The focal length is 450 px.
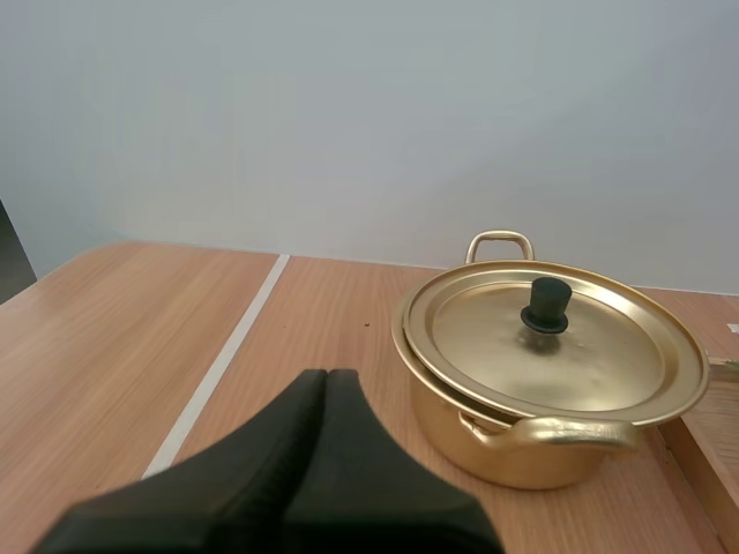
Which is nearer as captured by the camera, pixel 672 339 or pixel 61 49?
pixel 672 339

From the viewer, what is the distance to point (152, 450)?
0.271m

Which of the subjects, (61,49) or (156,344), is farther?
(61,49)

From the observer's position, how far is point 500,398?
0.718ft

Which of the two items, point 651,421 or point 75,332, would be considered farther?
point 75,332

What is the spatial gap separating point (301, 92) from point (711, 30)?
341mm

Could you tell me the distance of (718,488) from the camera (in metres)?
0.246

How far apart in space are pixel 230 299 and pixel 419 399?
0.227m

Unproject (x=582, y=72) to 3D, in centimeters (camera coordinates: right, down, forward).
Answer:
(17.4, -17.4, 37.9)

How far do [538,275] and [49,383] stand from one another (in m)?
0.361

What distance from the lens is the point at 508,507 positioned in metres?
0.250

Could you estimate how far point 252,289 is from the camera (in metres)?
0.441

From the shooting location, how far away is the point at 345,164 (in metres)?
0.446

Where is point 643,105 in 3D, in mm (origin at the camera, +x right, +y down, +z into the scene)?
(232, -149, 387)

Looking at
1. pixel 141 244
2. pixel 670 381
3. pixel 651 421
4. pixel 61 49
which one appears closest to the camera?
pixel 651 421

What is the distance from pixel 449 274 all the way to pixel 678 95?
0.260 meters

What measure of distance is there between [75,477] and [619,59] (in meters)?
0.490

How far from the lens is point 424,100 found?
40.5cm

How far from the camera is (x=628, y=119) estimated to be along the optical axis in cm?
39.5

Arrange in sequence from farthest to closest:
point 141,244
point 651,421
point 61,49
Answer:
point 141,244 → point 61,49 → point 651,421

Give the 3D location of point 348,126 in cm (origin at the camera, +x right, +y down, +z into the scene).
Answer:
(-2.8, -14.2, 42.5)

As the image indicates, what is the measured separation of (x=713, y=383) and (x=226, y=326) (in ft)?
1.274

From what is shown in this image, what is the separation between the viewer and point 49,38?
1.346 ft
